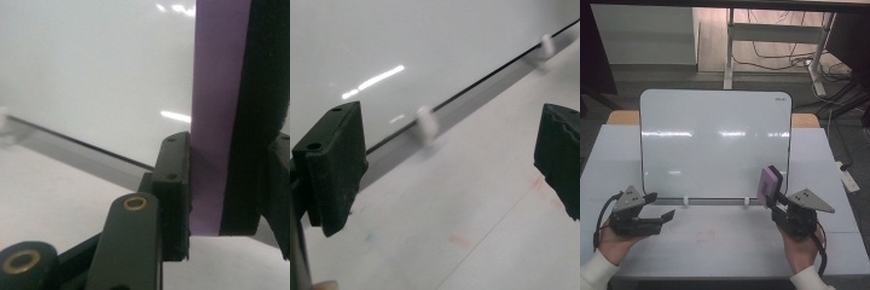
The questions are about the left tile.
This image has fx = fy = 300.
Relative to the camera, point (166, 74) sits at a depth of 195 millimetres.
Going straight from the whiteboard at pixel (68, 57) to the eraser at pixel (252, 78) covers 193 millimetres.
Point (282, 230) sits 76 millimetres from the camera.
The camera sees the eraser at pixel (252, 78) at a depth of 76 millimetres.
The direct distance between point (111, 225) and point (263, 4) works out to 62 millimetres.
